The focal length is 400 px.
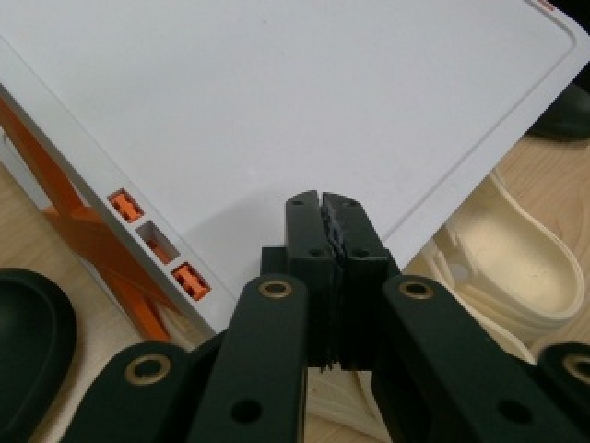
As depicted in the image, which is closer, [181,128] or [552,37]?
[181,128]

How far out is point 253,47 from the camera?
0.477 ft

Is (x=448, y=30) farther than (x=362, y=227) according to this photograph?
Yes

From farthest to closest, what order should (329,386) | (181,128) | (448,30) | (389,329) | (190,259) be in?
1. (329,386)
2. (448,30)
3. (181,128)
4. (190,259)
5. (389,329)

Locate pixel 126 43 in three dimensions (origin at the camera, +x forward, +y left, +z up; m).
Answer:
(0.131, 0.056, 0.059)

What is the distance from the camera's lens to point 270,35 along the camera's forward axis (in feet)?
0.494

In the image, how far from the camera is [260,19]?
15.4cm

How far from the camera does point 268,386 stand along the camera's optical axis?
52 mm

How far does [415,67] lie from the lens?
0.537ft

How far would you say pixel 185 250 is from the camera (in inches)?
3.95

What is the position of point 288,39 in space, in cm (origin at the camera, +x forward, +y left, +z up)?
(15.2, 0.3, 6.9)

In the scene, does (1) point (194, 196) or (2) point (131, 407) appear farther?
(1) point (194, 196)

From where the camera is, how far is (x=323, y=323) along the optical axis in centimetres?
8.0

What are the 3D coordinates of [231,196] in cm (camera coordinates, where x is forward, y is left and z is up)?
(11.5, 1.8, 0.7)

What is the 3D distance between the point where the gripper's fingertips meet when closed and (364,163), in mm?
35

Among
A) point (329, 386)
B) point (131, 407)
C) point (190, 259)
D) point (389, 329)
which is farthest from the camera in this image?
point (329, 386)

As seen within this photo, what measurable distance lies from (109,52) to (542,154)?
0.443 metres

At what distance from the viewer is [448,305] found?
0.070m

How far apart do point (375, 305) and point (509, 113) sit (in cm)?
12.5

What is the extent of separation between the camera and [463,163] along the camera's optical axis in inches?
5.67

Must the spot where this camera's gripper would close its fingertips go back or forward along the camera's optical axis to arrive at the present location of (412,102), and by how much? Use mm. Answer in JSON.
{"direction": "forward", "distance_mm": 42}

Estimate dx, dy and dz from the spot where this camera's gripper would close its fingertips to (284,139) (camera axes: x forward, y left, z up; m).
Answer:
(0.018, 0.009, 0.029)

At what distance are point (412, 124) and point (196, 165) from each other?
80 millimetres

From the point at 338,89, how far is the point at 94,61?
3.24 inches

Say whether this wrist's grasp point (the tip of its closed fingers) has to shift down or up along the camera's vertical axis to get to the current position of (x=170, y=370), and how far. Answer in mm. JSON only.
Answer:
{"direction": "down", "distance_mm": 19}

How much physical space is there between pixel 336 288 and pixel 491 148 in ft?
0.341
